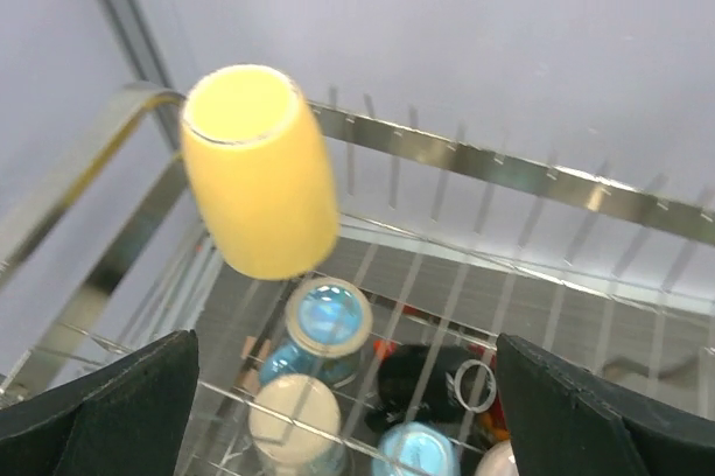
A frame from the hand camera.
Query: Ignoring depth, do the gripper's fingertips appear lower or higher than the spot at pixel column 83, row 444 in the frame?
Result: Higher.
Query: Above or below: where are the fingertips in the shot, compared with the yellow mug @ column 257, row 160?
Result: Below.
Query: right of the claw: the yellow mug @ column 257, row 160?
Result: No.
